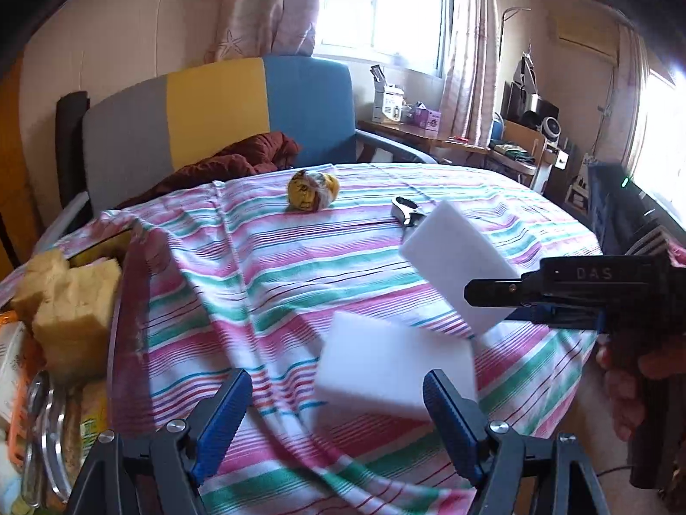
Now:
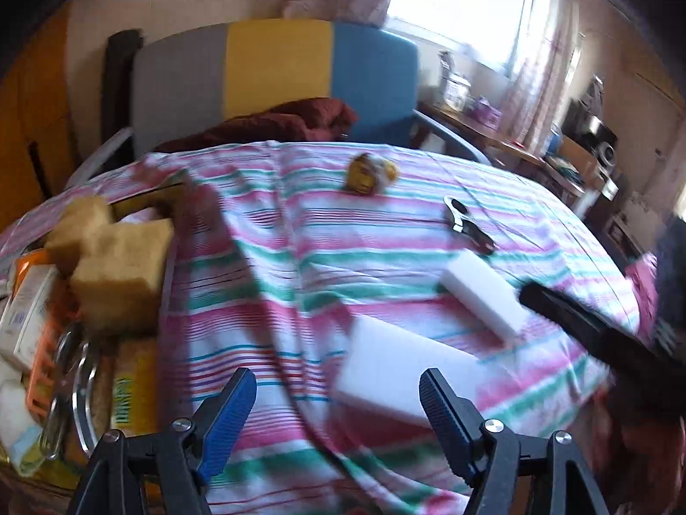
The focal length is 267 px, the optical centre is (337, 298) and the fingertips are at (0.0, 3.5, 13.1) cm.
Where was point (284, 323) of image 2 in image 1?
[240, 343]
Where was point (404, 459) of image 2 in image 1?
[398, 463]
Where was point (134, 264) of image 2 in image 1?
[85, 302]
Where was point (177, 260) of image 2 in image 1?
[131, 300]
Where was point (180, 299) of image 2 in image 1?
[137, 339]
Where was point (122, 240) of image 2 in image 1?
[74, 282]
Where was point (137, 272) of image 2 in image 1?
[87, 309]
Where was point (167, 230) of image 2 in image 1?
[114, 269]
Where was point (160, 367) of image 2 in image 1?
[120, 404]
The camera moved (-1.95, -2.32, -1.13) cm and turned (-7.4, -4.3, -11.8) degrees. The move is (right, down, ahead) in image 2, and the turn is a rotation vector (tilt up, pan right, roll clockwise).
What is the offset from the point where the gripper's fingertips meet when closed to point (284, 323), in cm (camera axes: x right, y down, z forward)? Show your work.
Same point in image 1: (240, 343)
Lens distortion: small
Corrected for the turn = (240, 343) rotated by (7.4, 4.3, 11.8) degrees = (259, 290)
Disparity in y = 290 - 323 = -33 px
Pixels from centre = 290 - 298 = -8 px
Depth = (focal length × move down - pixels from centre × move ahead) / disparity = (267 × (-2.32) - (-8) × (-1.13)) / (-33) = (-619.44 - 9.04) / (-33) = -628.48 / (-33) = 19.0 cm
Right of the camera = (x - centre x) × depth / focal length = (284 - 337) × 19.0 / 267 = -3.8 cm
Down from the camera = (y - centre y) × depth / focal length = (323 - 298) × 19.0 / 267 = 1.8 cm
Offset = (right, down, depth) - fingertips = (-3.8, 1.8, 19.0) - (0.0, 3.5, 13.1) = (-3.8, -1.7, 5.9) cm
Is that point where the fingertips would close? no
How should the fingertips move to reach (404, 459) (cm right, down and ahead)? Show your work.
Same point in image 1: (398, 463)
Lens distortion: too large to triangulate
Depth ≈ 14.7 cm
Right of the camera ≈ 4.4 cm
Down from the camera ≈ 10.5 cm
Offset = (right, down, depth) - fingertips = (4.4, 10.5, 14.7) - (0.0, 3.5, 13.1) = (4.4, 7.0, 1.6) cm
Is that point where the fingertips would close? no
